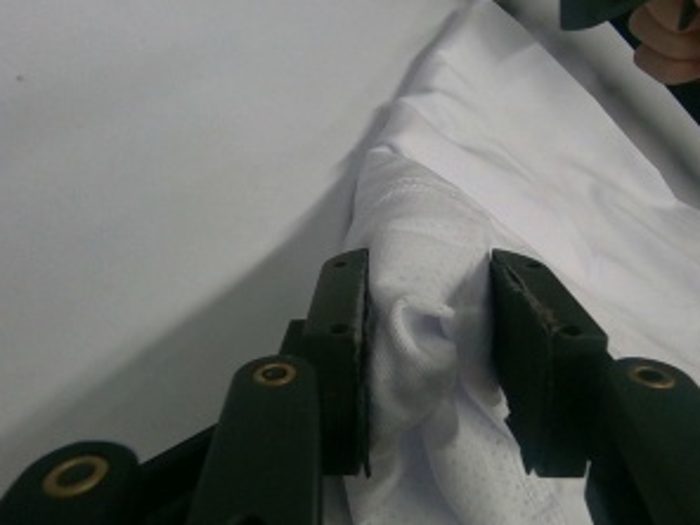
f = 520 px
Looking through the camera, the spot at pixel (88, 419) is about 8.3 centimetres away.
Looking through the camera, the spot at pixel (455, 128) is about 17.3 centimetres away.
The image puts the spot at pixel (344, 185) at a depth of 13.8 centimetres.
In this image, the depth of the spot at pixel (374, 351) is roughly 8.5 centimetres.
